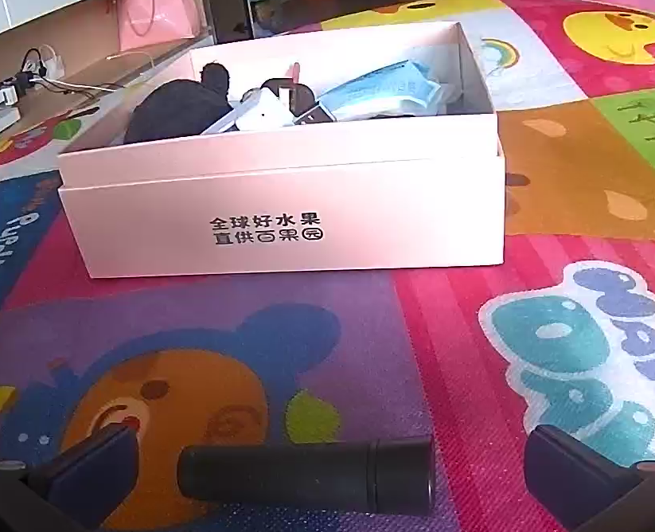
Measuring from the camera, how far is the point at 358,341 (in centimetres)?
21.8

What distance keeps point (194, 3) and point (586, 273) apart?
232.3 cm

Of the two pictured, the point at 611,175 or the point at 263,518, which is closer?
the point at 263,518

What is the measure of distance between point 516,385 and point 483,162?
0.09 m

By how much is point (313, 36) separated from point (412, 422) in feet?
0.93

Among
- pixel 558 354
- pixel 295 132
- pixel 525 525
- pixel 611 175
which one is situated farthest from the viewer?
pixel 611 175

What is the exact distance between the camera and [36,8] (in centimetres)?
144.3

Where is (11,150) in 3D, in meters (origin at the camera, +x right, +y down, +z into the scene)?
(-0.278, -0.104, 0.464)

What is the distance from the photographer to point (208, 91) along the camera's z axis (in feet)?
0.96

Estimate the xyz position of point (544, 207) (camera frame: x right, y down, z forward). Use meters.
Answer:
(0.112, -0.031, 0.293)

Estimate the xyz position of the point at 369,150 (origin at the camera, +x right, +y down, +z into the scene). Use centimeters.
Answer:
(1.6, -4.4, 22.3)

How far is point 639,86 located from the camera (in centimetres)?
41.9

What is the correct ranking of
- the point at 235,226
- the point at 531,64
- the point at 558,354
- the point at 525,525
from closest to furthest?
1. the point at 525,525
2. the point at 558,354
3. the point at 235,226
4. the point at 531,64

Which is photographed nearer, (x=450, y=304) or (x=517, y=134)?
(x=450, y=304)

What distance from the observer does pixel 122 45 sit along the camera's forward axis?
216.3 cm

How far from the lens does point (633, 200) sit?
0.30 meters

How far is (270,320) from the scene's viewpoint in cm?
23.4

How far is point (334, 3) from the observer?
3595 mm

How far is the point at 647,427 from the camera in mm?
166

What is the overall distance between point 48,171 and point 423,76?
11.52 inches

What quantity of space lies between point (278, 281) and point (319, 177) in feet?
0.17

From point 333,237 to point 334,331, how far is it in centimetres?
4.2

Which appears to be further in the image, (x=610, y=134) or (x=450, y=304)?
(x=610, y=134)
